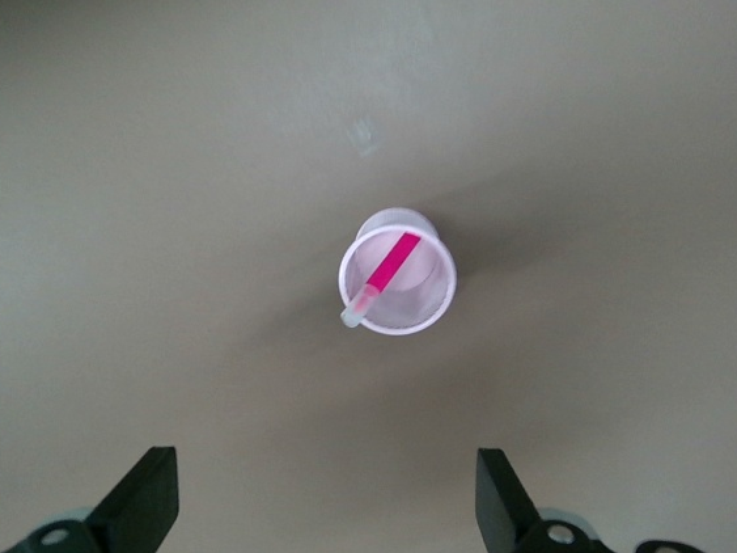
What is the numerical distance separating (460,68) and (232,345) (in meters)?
0.34

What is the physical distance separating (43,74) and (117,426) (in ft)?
1.19

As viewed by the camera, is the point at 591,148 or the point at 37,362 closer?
the point at 591,148

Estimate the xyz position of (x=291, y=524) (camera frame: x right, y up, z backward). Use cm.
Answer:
(-8.9, -28.4, -58.3)

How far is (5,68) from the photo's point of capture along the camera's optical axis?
1.445 feet

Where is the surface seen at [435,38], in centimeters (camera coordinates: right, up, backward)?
(5.6, 19.8, -41.9)

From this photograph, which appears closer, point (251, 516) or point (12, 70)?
point (12, 70)

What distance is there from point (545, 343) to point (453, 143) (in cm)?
21.5

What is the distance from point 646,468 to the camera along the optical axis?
1.768 ft

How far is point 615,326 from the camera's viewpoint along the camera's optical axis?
49.1cm

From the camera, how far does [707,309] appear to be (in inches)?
18.95

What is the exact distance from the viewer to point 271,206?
467 millimetres

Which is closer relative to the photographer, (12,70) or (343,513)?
(12,70)

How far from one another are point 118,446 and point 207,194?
30.8 centimetres

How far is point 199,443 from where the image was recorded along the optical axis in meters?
0.55

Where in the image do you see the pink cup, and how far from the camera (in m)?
(430,308), 0.419 m

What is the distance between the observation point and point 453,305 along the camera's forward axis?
19.39 inches

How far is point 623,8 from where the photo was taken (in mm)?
406
